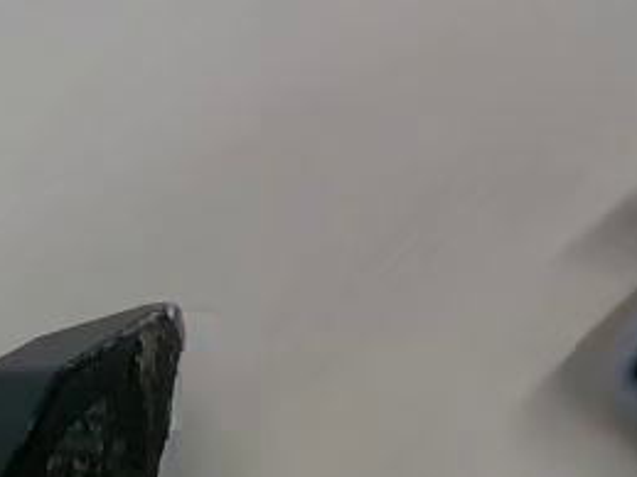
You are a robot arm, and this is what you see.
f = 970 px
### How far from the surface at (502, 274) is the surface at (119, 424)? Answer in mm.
Roughly 229 mm.

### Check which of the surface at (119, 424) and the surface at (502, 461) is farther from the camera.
The surface at (502, 461).

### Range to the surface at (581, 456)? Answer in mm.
I'd say 243 mm.

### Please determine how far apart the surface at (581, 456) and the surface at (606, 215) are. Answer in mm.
Roughly 104 mm.

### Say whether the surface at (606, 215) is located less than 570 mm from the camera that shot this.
yes

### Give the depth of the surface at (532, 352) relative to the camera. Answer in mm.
It's 274 mm away.

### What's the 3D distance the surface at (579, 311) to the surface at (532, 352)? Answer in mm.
The distance is about 22 mm.

